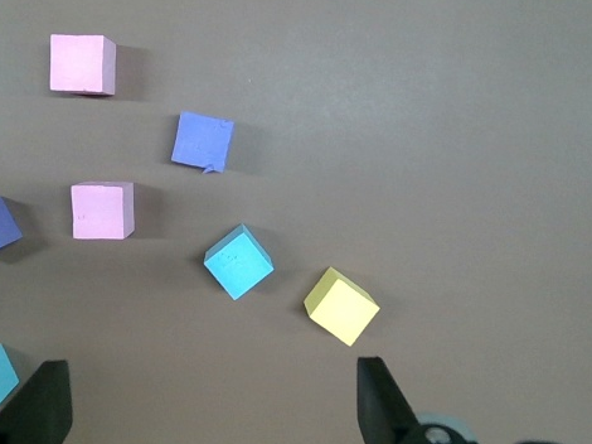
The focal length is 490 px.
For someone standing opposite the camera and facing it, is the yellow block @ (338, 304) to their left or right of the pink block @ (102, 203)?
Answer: left
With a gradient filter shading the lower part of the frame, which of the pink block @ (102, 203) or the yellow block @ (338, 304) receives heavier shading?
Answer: the yellow block
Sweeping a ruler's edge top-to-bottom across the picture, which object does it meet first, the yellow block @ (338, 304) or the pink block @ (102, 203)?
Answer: the pink block
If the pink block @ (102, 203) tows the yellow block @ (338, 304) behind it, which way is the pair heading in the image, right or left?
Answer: left
